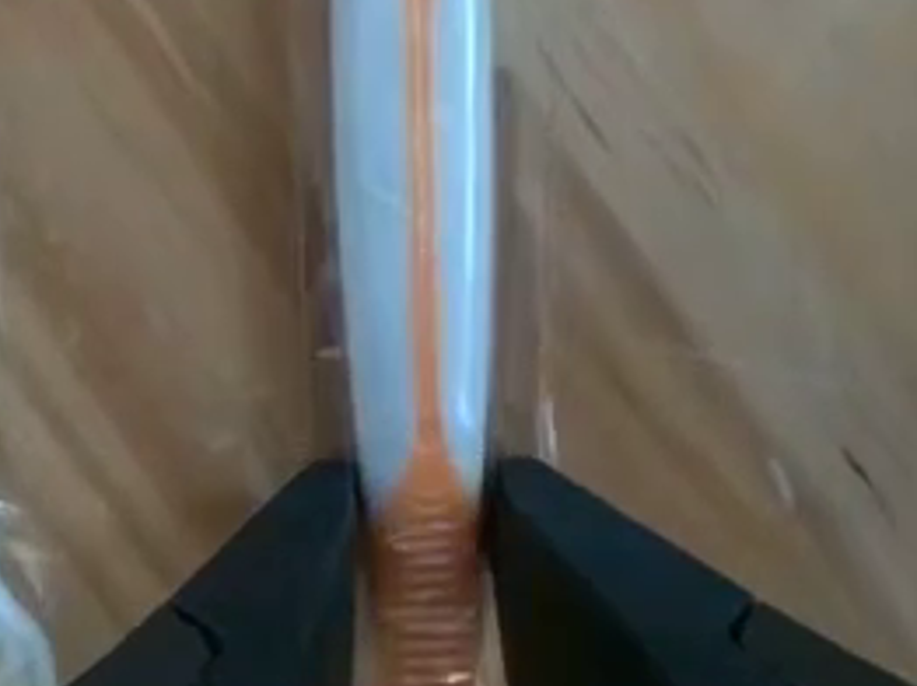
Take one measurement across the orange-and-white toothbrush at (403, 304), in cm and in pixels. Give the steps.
Real size ≈ 1.3 cm
Endpoints: (344, 304), (491, 304)
Size in pixels = 491 - 344 = 147 px
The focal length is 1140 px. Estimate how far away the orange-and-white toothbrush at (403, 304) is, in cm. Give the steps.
Depth = focal length × real size / size in pixels = 1140 × 1.3 / 147 = 10.1 cm
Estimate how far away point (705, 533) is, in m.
0.11
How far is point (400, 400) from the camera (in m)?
0.10
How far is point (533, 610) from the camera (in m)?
0.09
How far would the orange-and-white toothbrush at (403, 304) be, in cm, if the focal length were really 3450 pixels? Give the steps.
Depth = focal length × real size / size in pixels = 3450 × 1.3 / 147 = 30.5 cm
